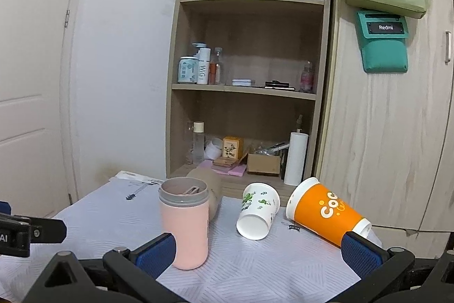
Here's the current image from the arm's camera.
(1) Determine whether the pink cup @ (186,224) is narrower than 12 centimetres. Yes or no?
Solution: yes
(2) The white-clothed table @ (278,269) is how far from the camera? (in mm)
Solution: It's about 341 millimetres away.
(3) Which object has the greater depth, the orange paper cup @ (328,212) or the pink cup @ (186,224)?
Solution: Farther: the orange paper cup
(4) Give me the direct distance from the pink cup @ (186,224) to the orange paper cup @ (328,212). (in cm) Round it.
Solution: Roughly 23 centimetres in a straight line.
